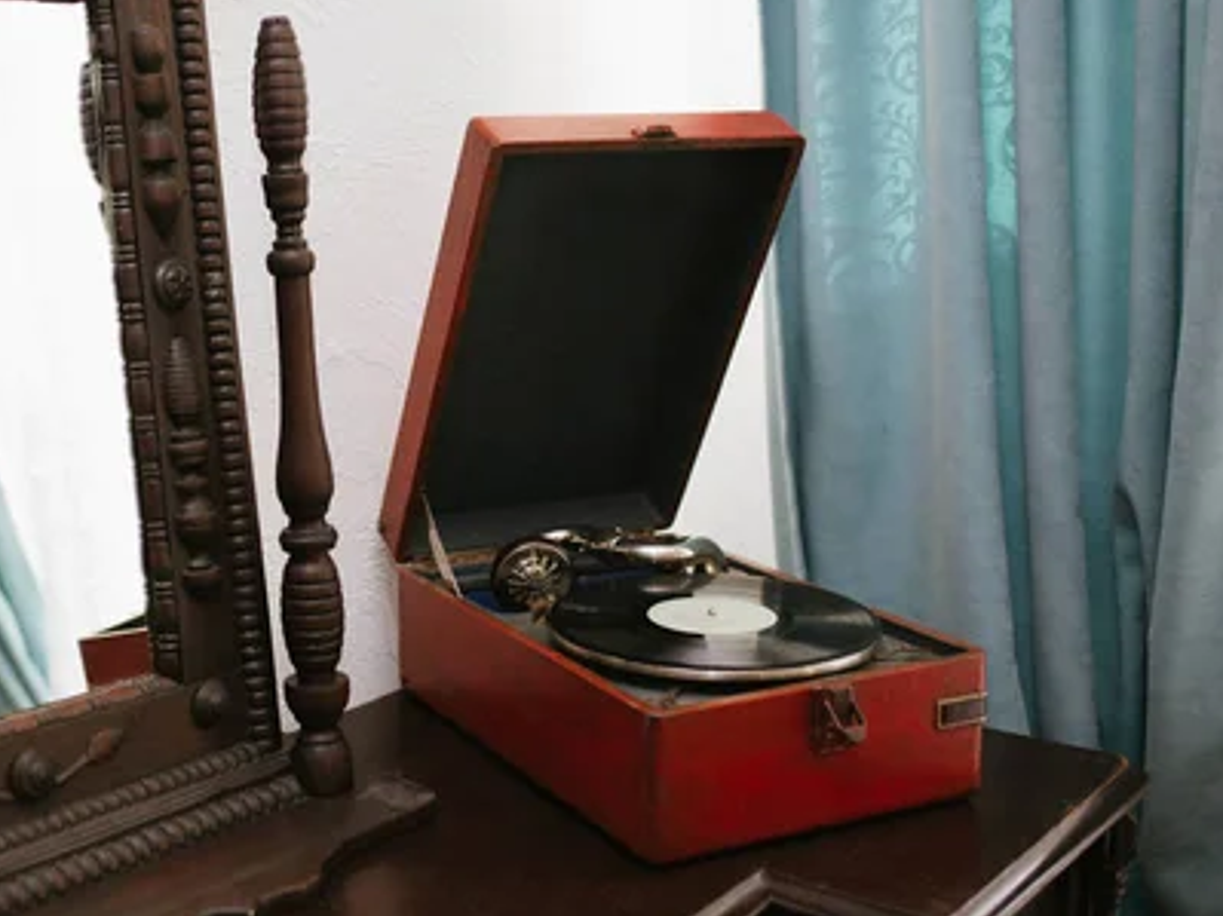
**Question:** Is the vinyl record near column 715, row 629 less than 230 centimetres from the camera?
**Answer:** Yes

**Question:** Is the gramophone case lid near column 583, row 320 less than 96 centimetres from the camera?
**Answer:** No

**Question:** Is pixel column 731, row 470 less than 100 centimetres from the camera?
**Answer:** No

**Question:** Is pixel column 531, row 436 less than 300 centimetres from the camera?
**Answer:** Yes

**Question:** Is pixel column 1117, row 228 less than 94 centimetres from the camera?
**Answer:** No

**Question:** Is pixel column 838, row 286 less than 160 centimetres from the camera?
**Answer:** No

